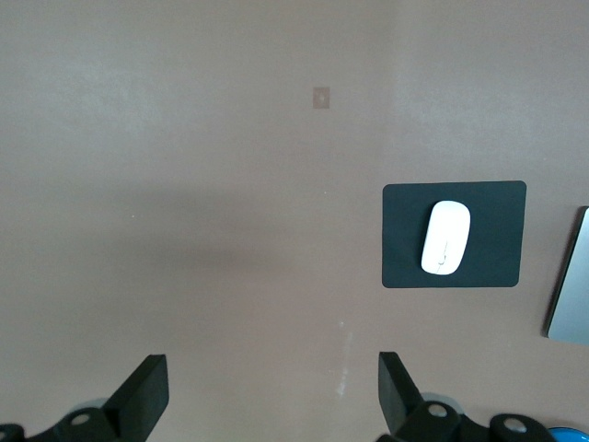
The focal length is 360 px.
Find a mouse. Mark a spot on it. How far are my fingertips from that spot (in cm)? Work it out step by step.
Where the fingertips would meet: at (274, 359), depth: about 16.4 cm
Mouse: at (448, 227), depth: about 51.2 cm
Ahead = object depth - fingertip depth = 51.2 - 16.4 = 34.8 cm
Right of the fingertips: about 22.8 cm
Down from the fingertips: about -5.8 cm
Distance = sqrt(ahead^2 + right^2 + down^2) = sqrt(34.8^2 + 22.8^2 + (-5.8)^2) = 42.0 cm
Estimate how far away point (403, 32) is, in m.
0.487
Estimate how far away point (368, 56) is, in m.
0.497
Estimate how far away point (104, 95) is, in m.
0.535
